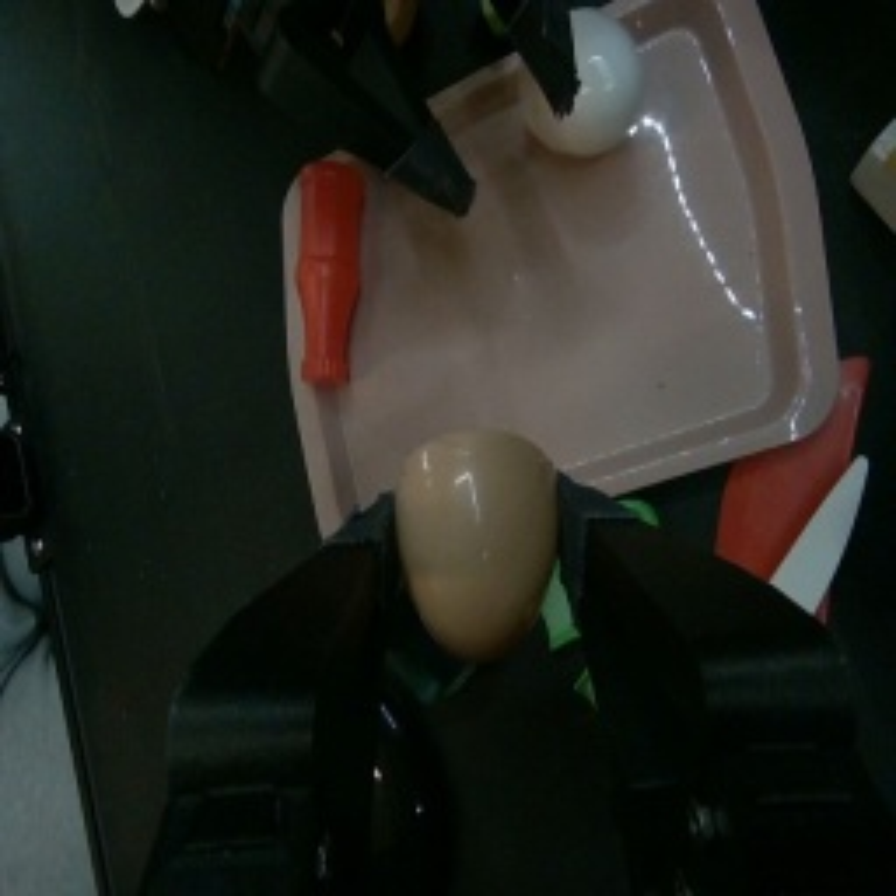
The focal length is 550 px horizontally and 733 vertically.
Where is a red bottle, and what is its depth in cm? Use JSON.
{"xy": [323, 267], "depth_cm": 30.8}
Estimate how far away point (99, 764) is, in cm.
36.6
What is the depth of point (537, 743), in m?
0.299
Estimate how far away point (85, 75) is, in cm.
40.5
